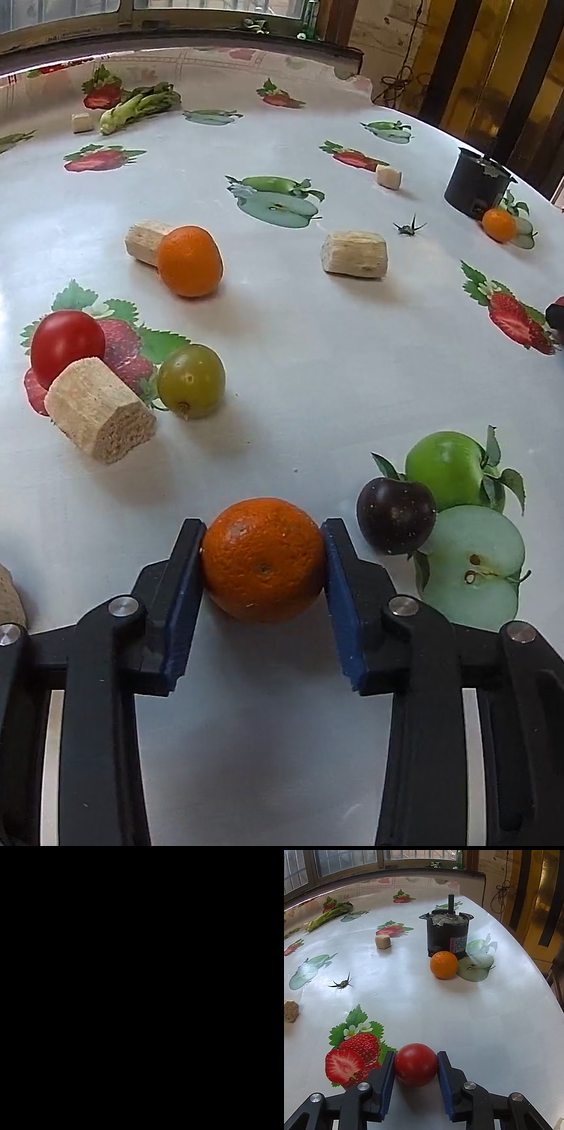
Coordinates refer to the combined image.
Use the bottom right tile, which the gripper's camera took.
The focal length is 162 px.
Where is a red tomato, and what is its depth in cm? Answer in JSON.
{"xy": [416, 1063], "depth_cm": 10.1}
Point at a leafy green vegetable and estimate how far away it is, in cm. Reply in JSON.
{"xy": [330, 915], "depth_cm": 37.3}
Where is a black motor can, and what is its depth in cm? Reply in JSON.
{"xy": [447, 934], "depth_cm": 18.2}
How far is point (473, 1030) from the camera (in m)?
0.147
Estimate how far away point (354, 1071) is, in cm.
12.7
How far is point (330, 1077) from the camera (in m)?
0.124
